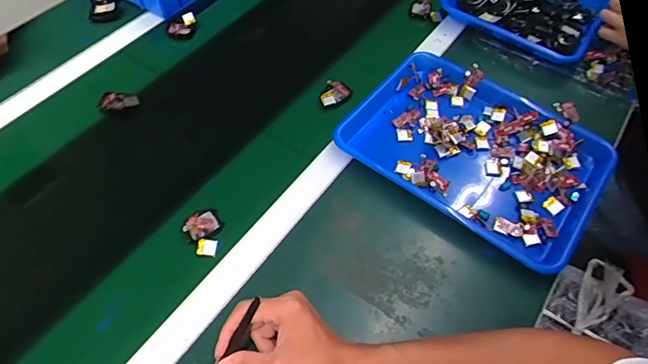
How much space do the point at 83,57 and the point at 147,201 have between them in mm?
261

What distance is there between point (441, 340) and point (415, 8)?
61.9 centimetres

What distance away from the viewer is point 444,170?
610 millimetres

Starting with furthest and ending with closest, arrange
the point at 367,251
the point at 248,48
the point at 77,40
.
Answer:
the point at 248,48 → the point at 77,40 → the point at 367,251

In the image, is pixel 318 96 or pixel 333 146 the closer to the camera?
pixel 333 146

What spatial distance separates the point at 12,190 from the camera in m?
0.740

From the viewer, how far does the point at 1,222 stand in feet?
2.443

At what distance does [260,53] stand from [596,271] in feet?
3.102

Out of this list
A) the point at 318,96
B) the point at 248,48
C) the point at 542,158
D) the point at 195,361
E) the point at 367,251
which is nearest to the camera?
the point at 195,361

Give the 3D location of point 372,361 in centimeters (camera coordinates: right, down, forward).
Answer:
(4.6, 16.9, 42.4)

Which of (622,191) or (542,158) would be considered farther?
(622,191)

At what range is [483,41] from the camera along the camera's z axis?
2.539 ft

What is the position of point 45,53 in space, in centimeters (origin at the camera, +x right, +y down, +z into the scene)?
(-45.6, -21.0, 74.1)

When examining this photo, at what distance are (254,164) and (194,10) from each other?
1.055ft

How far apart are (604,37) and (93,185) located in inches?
34.48

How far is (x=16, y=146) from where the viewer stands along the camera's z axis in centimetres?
69.9

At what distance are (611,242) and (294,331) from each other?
28.13 inches

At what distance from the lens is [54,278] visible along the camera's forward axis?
80.4 centimetres

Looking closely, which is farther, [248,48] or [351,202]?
[248,48]

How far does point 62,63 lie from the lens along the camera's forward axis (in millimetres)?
742

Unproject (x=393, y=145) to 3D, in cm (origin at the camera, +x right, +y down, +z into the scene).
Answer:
(9.8, -5.2, 63.9)

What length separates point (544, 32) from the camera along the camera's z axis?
765 mm

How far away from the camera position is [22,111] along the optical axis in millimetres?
696
